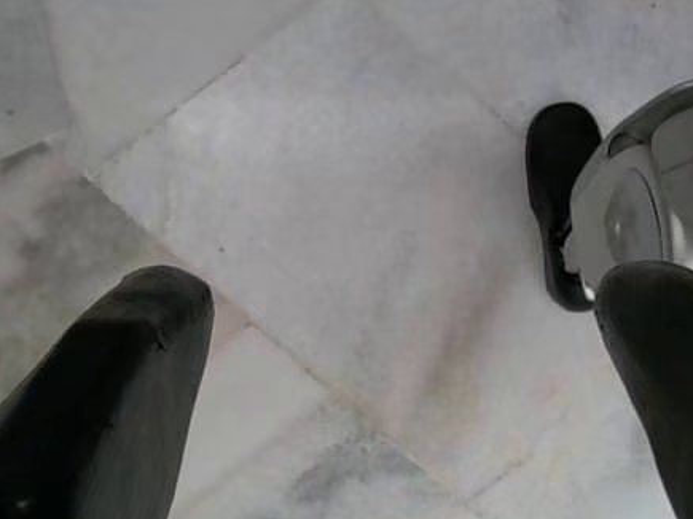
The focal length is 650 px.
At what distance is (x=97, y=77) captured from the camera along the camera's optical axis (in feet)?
2.11

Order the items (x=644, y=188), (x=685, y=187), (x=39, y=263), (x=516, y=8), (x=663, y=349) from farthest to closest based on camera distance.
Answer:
(x=39, y=263)
(x=516, y=8)
(x=644, y=188)
(x=685, y=187)
(x=663, y=349)

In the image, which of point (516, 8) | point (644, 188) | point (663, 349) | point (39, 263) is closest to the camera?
point (663, 349)

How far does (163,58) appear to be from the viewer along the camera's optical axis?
0.63 metres

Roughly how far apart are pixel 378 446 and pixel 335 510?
3.48 inches

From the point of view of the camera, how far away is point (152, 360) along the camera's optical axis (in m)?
0.07

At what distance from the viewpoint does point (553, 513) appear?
0.65m

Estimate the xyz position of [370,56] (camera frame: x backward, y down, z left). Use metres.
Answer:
(-0.599, -0.190, -0.023)

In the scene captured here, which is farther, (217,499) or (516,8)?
(217,499)

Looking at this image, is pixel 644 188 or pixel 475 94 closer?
pixel 644 188

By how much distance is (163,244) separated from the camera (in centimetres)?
66.6

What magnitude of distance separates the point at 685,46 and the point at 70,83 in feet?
1.92

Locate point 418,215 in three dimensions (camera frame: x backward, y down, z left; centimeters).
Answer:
(-61.9, -4.3, -6.9)

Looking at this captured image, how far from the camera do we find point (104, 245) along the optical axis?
0.68 meters

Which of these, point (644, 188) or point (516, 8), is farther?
point (516, 8)

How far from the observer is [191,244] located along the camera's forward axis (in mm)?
661

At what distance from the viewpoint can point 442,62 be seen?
1.935ft

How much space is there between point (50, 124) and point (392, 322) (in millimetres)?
399

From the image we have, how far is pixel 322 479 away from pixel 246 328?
0.590 feet

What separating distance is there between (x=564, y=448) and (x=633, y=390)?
597 millimetres

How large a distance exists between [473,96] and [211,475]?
0.48 m

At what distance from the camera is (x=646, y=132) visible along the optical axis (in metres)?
0.31

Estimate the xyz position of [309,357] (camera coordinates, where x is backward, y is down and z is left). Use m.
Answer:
(-0.660, 0.099, 0.037)
